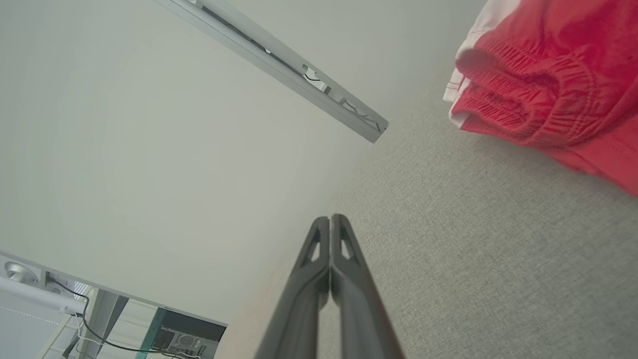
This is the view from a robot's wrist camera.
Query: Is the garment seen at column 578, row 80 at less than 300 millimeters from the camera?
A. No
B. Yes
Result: B
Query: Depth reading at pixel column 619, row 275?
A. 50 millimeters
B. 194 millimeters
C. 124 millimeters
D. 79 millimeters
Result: C
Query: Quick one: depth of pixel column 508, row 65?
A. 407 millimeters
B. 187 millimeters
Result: B
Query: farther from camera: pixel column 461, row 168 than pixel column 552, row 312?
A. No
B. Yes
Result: B
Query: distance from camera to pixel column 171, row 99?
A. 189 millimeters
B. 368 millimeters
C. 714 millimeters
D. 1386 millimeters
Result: C
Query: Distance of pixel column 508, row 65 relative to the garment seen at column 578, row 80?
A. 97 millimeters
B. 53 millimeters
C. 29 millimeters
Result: B
